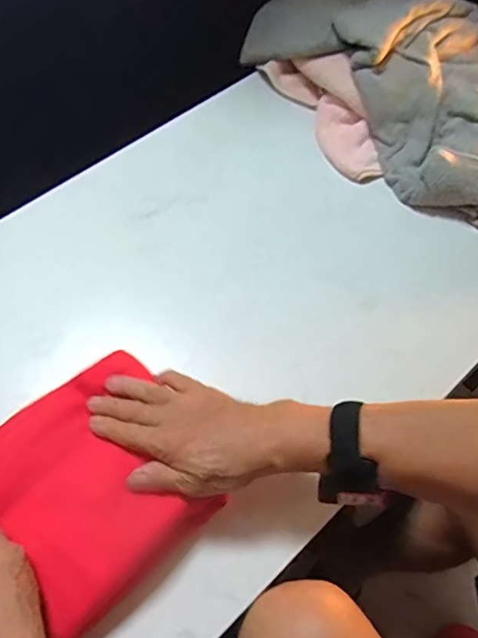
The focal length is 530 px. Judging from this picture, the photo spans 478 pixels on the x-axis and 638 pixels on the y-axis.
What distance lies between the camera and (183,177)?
2.187 ft

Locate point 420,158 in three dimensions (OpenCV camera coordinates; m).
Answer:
(0.229, -0.198, 0.702)

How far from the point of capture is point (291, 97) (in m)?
0.778

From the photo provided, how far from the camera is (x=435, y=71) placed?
2.298 ft

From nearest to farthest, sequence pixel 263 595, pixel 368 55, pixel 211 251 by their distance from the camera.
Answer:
pixel 263 595
pixel 211 251
pixel 368 55

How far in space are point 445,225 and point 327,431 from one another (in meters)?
0.391

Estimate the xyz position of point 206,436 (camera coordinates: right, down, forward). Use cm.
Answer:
(-2.6, 9.4, 41.1)

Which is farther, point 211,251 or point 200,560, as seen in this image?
point 211,251

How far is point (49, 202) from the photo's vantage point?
648mm

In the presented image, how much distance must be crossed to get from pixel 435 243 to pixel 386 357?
16.0cm

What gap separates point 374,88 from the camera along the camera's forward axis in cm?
69.9

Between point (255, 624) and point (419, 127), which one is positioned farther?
point (419, 127)

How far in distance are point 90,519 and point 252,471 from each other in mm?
140

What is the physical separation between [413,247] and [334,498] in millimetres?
342

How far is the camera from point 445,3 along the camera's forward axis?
0.739 metres

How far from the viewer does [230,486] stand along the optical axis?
0.404m

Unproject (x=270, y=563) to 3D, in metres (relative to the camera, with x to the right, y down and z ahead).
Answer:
(0.027, 0.213, 0.441)

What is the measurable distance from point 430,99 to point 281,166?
206 millimetres

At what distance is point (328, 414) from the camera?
0.410 m

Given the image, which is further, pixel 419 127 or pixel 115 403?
pixel 419 127

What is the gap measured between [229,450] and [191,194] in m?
0.360

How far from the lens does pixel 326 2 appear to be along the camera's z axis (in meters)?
0.733

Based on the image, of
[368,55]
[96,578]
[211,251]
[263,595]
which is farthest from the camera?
[368,55]
